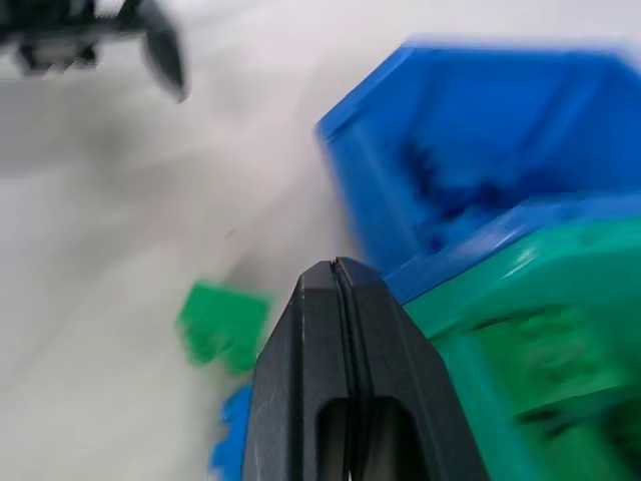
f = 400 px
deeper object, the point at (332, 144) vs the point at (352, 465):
The point at (332, 144).
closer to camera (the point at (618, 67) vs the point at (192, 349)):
The point at (192, 349).
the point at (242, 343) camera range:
150 millimetres.
